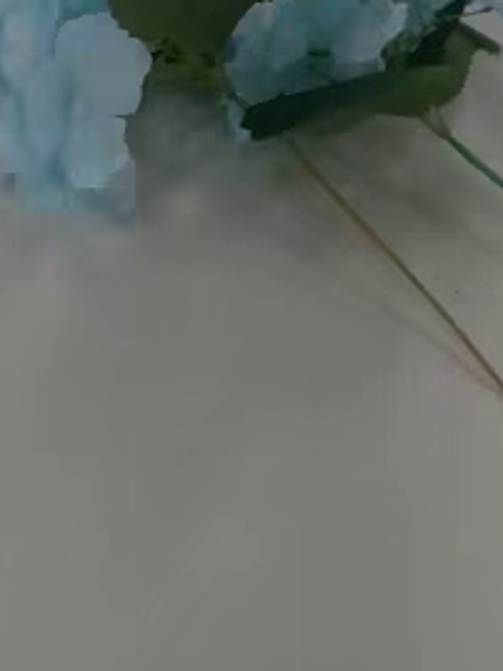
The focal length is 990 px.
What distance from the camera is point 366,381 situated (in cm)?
40.8

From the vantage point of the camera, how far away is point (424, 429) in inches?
15.90

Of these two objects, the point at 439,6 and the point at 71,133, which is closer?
the point at 71,133

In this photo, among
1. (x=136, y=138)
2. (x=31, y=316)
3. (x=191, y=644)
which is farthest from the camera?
(x=136, y=138)

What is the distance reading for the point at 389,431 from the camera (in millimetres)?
398

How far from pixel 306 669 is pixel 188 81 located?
0.27 m

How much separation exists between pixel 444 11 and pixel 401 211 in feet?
0.30

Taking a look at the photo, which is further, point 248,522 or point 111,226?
point 111,226

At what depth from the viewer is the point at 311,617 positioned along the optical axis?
0.35 meters

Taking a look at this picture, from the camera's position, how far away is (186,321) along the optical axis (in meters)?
0.40

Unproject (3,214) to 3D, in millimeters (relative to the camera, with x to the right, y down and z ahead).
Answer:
(-99, -48, 395)

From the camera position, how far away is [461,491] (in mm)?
394

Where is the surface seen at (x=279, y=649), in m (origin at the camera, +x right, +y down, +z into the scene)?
(0.010, 0.109, 0.336)

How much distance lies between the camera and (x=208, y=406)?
1.240 ft

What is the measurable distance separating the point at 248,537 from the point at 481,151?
0.26 m

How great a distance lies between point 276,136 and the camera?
427mm

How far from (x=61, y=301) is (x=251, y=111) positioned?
0.12 m
